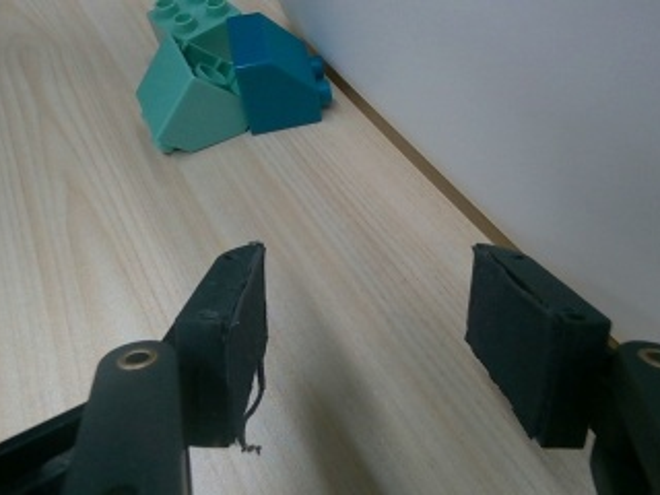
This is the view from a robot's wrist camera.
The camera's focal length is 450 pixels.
distant one of the surface at (x=322, y=242), the surface at (x=611, y=399) ... The surface at (x=322, y=242)
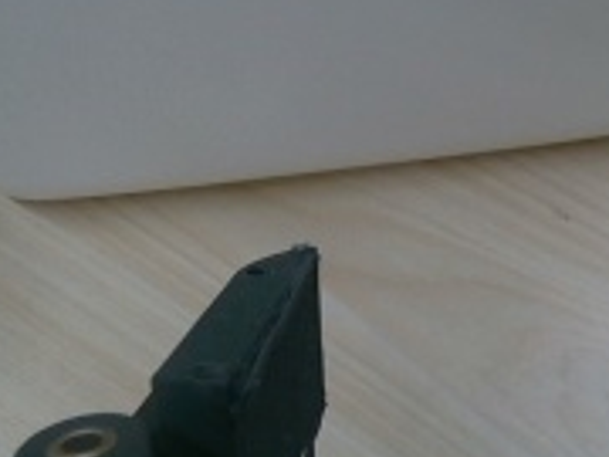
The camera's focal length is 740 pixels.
distant one of the surface at (x=573, y=394), the surface at (x=140, y=245) ... The surface at (x=140, y=245)
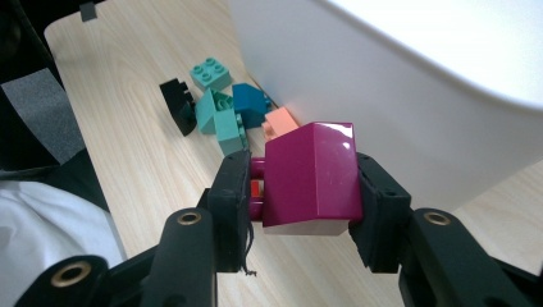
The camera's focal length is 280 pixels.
distant one of the magenta sloped brick near (x=310, y=175), the surface at (x=192, y=191) ... The surface at (x=192, y=191)
